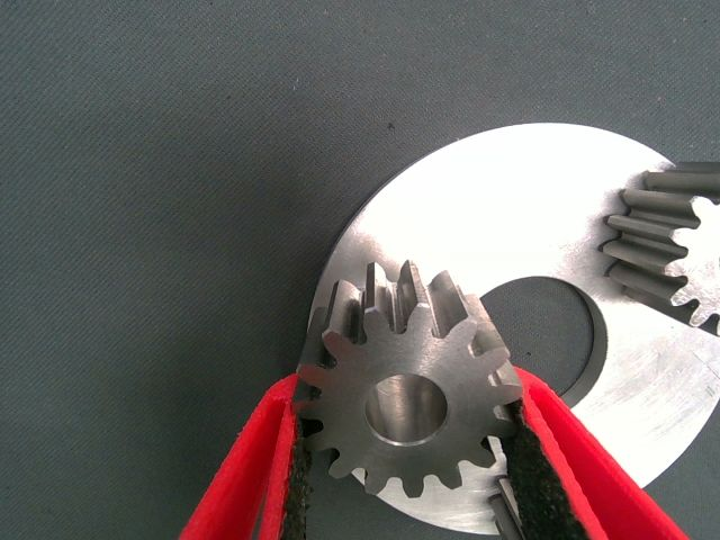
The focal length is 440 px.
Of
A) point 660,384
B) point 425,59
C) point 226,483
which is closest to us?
point 226,483

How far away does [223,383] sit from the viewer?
13.9 centimetres

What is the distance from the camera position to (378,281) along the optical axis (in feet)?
0.290

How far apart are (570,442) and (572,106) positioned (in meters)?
0.094

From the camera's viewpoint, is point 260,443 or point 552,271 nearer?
point 260,443

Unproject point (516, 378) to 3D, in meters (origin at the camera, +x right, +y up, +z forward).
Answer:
(0.028, -0.018, 0.079)

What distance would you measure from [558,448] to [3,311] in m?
0.153

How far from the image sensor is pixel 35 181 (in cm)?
12.1

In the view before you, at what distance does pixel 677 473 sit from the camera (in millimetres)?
156

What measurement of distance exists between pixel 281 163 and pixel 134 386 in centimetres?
8.5

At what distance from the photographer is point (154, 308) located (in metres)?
0.132

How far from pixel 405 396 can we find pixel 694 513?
15.0 cm

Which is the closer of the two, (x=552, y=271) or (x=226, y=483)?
(x=226, y=483)

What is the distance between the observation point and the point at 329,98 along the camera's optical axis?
0.119 m

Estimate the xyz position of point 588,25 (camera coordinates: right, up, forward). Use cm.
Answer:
(6.2, 7.0, 11.8)

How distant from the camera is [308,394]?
0.264 feet

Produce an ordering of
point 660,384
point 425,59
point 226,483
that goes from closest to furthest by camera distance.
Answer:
point 226,483
point 425,59
point 660,384

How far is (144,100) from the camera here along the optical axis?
117 millimetres

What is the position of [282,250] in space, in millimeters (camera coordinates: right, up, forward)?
(-24, 8, 129)

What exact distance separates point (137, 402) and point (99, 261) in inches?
1.85

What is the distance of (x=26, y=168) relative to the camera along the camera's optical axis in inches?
4.71

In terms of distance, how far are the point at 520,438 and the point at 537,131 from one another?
0.269 ft

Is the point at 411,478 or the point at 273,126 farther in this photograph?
the point at 273,126
